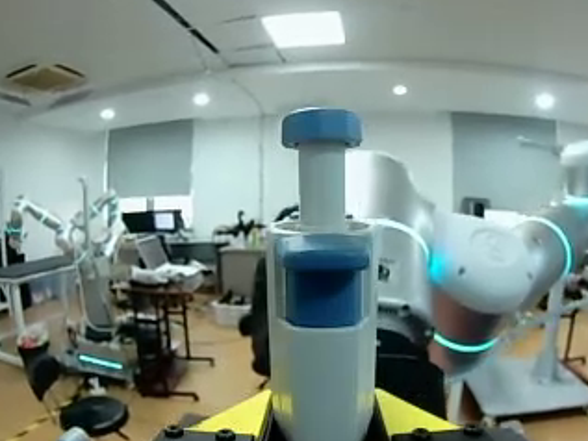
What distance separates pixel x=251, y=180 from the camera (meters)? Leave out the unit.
5.568
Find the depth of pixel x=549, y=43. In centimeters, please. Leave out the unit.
258.0
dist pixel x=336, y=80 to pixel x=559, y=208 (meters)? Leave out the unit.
3.856
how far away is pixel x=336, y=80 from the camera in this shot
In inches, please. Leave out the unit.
159.2
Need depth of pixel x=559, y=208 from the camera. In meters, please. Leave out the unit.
0.489
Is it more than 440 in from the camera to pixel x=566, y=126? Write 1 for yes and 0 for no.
0
